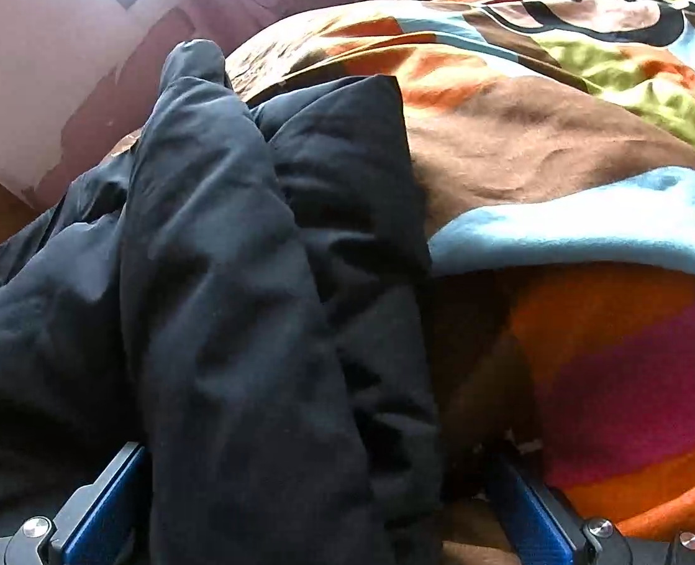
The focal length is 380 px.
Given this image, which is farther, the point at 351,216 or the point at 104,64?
the point at 104,64

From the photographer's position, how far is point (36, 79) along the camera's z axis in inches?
36.20

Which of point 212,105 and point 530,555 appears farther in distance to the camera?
point 212,105

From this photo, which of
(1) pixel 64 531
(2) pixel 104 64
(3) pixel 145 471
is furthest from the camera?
(2) pixel 104 64

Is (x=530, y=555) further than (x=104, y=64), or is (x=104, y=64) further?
(x=104, y=64)

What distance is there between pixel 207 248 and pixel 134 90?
1353 mm

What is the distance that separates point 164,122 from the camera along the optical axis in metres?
0.10

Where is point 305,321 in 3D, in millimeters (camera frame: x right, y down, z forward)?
(-8, 7, 74)

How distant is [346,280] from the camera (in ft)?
0.26

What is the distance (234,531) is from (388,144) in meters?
0.09

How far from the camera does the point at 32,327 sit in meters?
0.09

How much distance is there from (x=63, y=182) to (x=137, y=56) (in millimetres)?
609

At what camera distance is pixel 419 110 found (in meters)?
0.13

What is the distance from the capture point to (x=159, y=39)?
0.95 meters

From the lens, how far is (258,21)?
868 millimetres

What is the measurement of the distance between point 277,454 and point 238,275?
36mm

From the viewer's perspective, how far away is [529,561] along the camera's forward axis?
0.219 ft

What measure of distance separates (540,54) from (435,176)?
9.55 inches

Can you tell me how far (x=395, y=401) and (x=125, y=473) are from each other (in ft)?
0.24

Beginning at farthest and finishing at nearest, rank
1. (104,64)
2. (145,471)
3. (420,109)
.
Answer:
1. (104,64)
2. (420,109)
3. (145,471)

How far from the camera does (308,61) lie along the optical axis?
9.53 inches

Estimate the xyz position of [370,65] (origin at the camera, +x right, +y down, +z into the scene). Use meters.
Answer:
(0.014, -0.111, 0.174)

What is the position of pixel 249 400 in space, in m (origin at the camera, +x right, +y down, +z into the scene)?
(-0.017, 0.021, 0.065)
